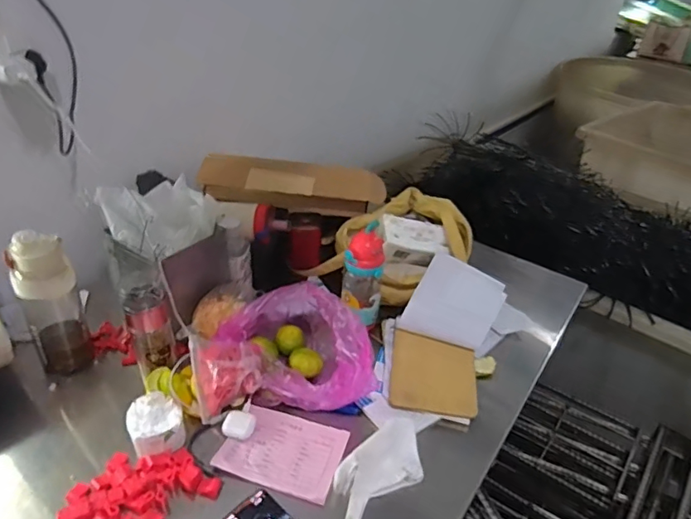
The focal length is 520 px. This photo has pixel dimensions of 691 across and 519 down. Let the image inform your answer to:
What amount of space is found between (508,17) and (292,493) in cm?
213.3

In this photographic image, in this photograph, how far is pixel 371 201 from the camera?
1129mm

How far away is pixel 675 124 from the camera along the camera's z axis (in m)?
2.383

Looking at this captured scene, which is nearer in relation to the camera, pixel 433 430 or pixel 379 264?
pixel 433 430

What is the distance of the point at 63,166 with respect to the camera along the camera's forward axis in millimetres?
1000

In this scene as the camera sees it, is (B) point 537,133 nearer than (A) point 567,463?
No

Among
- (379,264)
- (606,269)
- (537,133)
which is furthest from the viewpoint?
(537,133)

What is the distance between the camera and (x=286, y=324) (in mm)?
984

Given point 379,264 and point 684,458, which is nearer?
point 379,264

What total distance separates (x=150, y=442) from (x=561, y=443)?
0.917 m

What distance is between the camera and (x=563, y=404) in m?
1.202

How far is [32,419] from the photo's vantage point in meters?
0.837

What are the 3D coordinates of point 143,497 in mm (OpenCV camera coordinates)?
(-268, 316, 697)

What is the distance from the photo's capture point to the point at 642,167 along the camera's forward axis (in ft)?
6.155

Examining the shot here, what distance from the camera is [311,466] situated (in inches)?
30.45

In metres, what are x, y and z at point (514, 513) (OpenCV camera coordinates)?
(0.370, 0.554, 1.145)

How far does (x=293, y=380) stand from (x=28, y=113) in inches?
26.32

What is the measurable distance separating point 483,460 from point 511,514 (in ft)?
1.502

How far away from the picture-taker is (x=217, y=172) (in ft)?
3.677

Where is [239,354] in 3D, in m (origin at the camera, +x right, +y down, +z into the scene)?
(-0.174, 0.155, 0.858)

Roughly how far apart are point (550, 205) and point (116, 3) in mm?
1143

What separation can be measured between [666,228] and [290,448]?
1198 mm

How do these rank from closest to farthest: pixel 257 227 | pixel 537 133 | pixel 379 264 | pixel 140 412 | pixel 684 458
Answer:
pixel 140 412
pixel 379 264
pixel 257 227
pixel 684 458
pixel 537 133
